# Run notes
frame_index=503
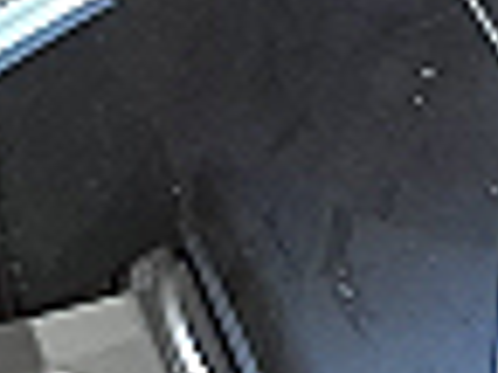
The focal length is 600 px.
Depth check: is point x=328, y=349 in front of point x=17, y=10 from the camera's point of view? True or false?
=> true
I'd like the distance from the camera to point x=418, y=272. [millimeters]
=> approx. 384mm
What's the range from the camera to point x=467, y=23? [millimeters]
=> approx. 408mm
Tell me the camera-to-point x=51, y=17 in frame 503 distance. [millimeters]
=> approx. 738mm
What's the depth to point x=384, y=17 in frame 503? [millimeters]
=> approx. 426mm
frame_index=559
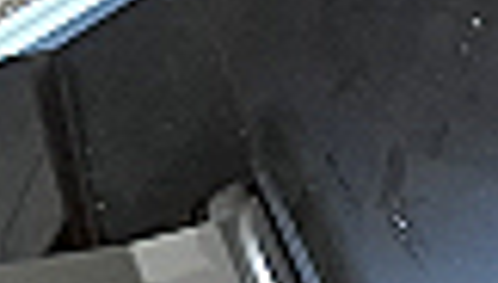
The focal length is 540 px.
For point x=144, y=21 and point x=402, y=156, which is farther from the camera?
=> point x=144, y=21
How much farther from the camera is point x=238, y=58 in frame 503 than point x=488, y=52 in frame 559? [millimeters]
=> 69mm
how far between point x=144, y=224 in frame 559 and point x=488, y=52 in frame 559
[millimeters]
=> approx. 319mm
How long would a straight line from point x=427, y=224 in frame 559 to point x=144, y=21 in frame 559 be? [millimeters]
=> approx. 349mm
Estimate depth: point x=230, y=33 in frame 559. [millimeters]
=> approx. 470mm
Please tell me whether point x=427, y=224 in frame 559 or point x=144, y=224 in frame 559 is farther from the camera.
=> point x=144, y=224 in frame 559
